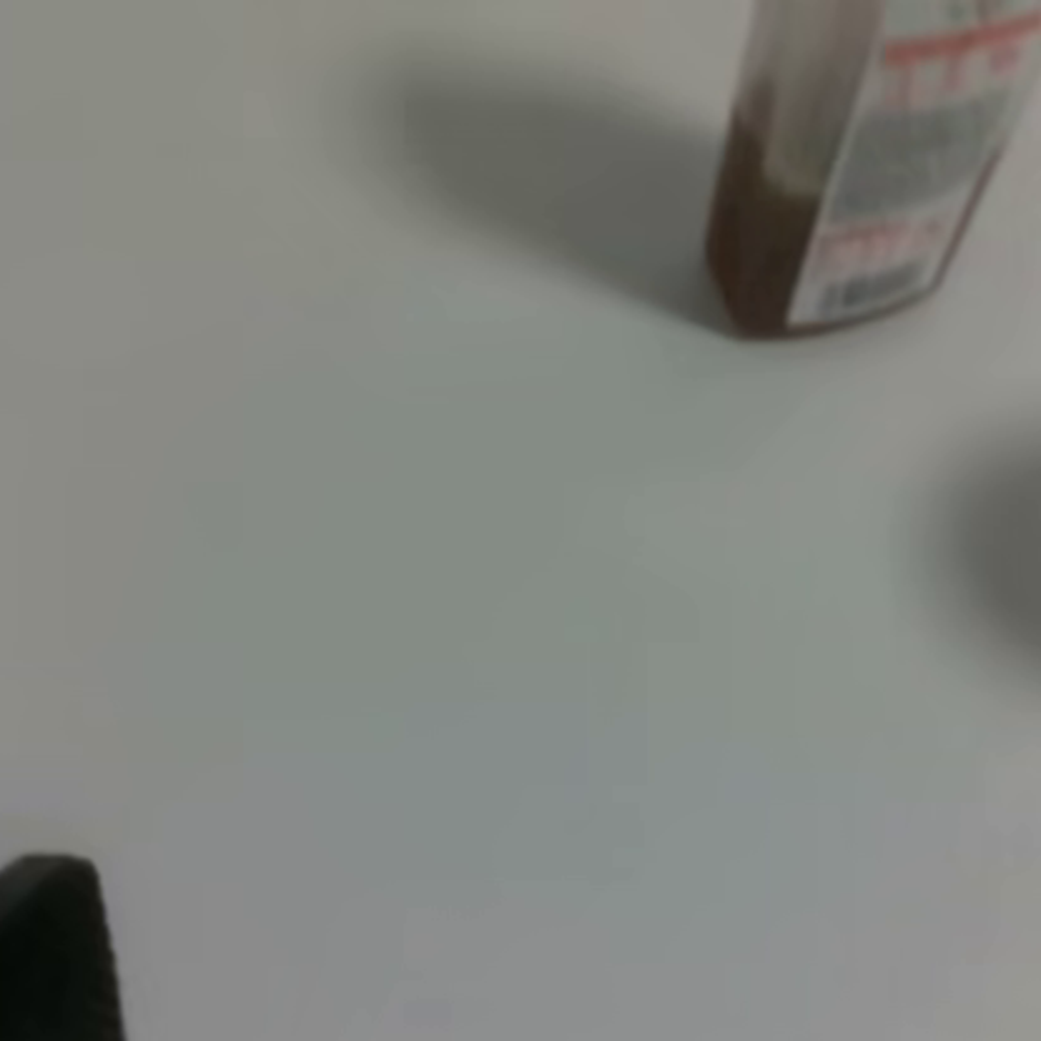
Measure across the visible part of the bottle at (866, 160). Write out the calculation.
Physical span ≈ 5.4 cm
Edge pixels: (731, 132), (984, 185)
Apparent span = √((984 − 731)² + (185 − 132)²) = 258 px
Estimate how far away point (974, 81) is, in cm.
28.2
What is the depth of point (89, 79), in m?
0.375
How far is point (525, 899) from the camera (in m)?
0.280
